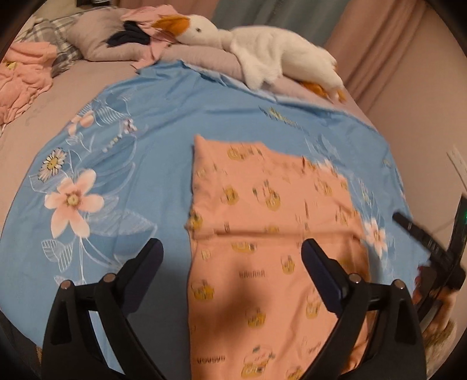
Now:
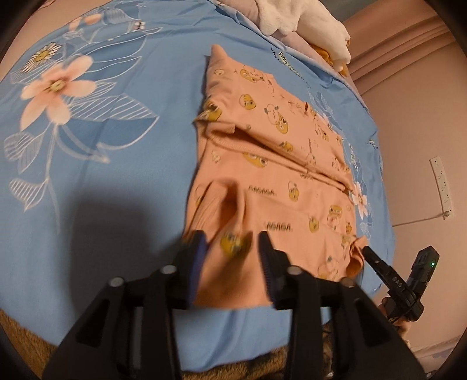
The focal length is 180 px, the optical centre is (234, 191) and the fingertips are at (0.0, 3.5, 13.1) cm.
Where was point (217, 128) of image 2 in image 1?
[201, 235]
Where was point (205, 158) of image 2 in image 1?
[196, 258]
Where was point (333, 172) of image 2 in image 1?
[335, 228]
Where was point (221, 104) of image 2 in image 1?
[203, 209]
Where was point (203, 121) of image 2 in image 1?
[190, 228]
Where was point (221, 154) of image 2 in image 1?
[211, 251]
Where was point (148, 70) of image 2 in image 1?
[142, 179]
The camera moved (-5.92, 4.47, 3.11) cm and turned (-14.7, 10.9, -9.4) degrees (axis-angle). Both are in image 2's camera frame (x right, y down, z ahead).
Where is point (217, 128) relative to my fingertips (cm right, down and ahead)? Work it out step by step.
In image 1: (201, 235)
Lens distortion: small
Corrected for the turn = (201, 235) rotated by (14.7, -10.9, 9.4) degrees = (162, 180)
Disparity in x = 162 - 217 = -55 px
Pixels from centre = 162 - 234 = -72 px
Depth = (focal length * move right - pixels from centre * move ahead) / disparity = (180 * (-5.92) - (-72) * 3.11) / (-55) = (-1065.6 - (-223.92)) / (-55) = -841.68 / (-55) = 15.3 cm
Right of the camera ~ -1.5 cm
Down from the camera ~ -5.7 cm
Offset = (right, down, depth) - fingertips = (-1.5, -5.7, 15.3) - (0.0, 3.5, 13.1) = (-1.5, -9.2, 2.2) cm
Would closing now pinch that exact spot? no
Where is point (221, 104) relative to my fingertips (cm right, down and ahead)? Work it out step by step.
In image 1: (203, 209)
Lens distortion: small
Corrected for the turn = (203, 209) rotated by (14.7, -10.9, 9.4) degrees = (167, 154)
Disparity in x = 167 - 221 = -54 px
Pixels from centre = 167 - 234 = -67 px
Depth = (focal length * move right - pixels from centre * move ahead) / disparity = (180 * (-5.92) - (-67) * 3.11) / (-54) = (-1065.6 - (-208.37)) / (-54) = -857.23 / (-54) = 15.9 cm
Right of the camera ~ -1.2 cm
Down from the camera ~ -8.4 cm
Offset = (right, down, depth) - fingertips = (-1.2, -8.4, 15.9) - (0.0, 3.5, 13.1) = (-1.2, -11.9, 2.8) cm
Would closing now pinch that exact spot? no
